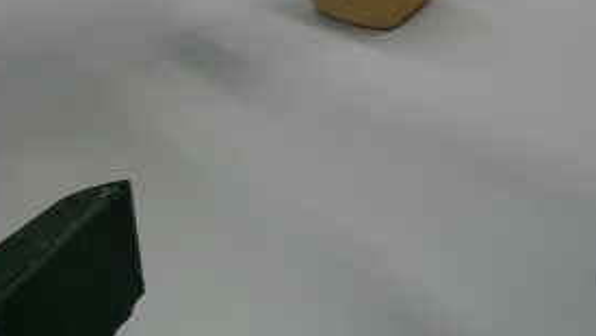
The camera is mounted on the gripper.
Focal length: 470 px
**Can you tell how much farther the camera is from pixel (571, 16) than from pixel (540, 306) (metres)? A rough figure will do. Reply in plain English.**
Behind pixel (540, 306), at a greater camera distance, sits pixel (571, 16), by 0.11 meters.

**Between pixel (412, 315) and pixel (55, 148), how much farther out is the latter (metres)? A rough figure will do. Reply in plain English.**
Taking pixel (412, 315) as the reference, pixel (55, 148) is farther away by 0.11 meters.

**Estimate the distance that separates pixel (55, 148) and pixel (276, 302). In metres, please. A rough figure will do. Reply in plain English.**
The 3D distance between pixel (55, 148) and pixel (276, 302) comes to 0.17 meters.

**depth from camera for pixel (581, 178)
In metres, please. A rough figure will do. Reply in plain English.**
From where the picture was taken, pixel (581, 178) is about 0.18 meters away.

**Distance of pixel (79, 111) from the lens (metres)? A rough figure will do. Reply in plain English.**
The camera sees pixel (79, 111) at a depth of 0.29 meters.

**depth from camera for pixel (276, 302)
In metres, please. A rough figure will do. Reply in plain English.**
Along the camera's viewing axis, pixel (276, 302) is 0.17 meters out.

